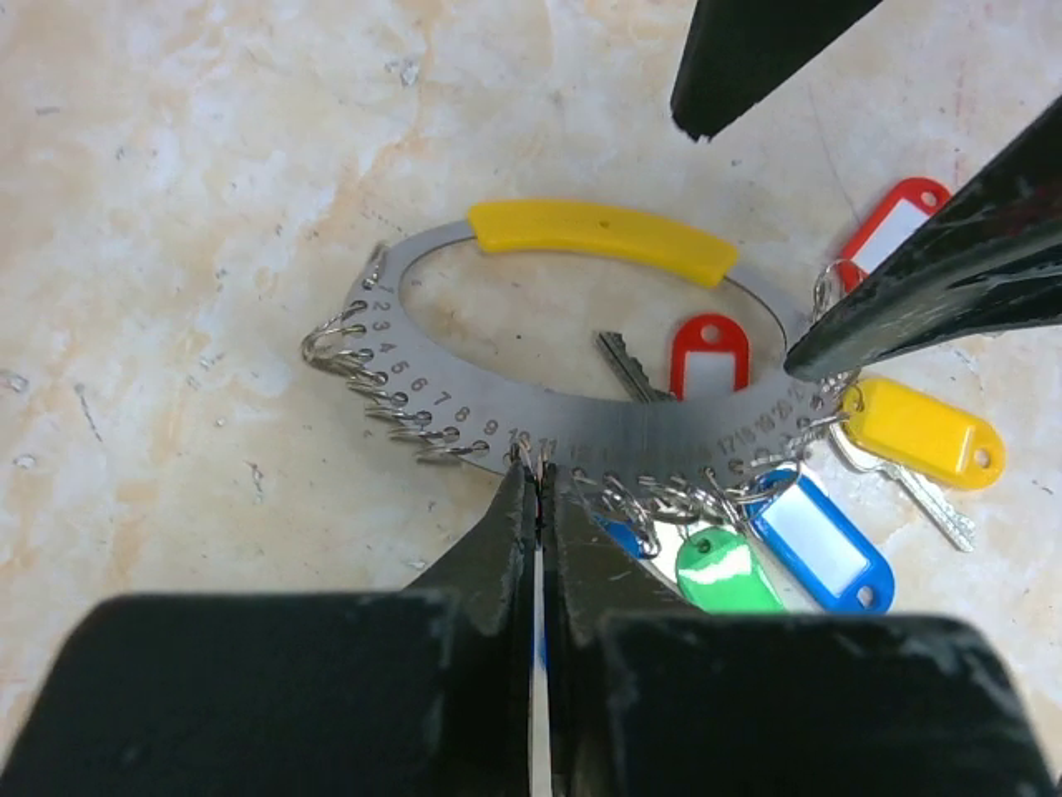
Sweeping the green tag at <720, 576> closer to the yellow-tagged key at <901, 424>: fingers go on which side of the green tag at <720, 576>, right or left, in the camera view?

left

Taking x to grow rightward, would the offset dx = x_centre - x_object for the red tag at <709, 347> be positive or negative?

negative

If this photo were rotated a quarter turn counterclockwise, would the red tag at <709, 347> end up below or above the yellow-tagged key at <901, 424>?

below

